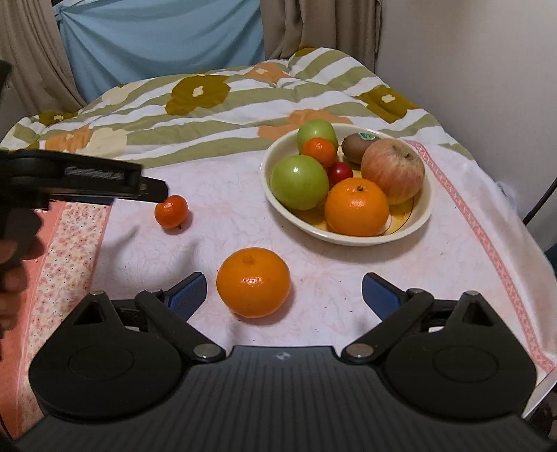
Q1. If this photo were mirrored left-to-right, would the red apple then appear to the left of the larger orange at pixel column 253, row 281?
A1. yes

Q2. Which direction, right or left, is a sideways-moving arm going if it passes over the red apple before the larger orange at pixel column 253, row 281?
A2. left

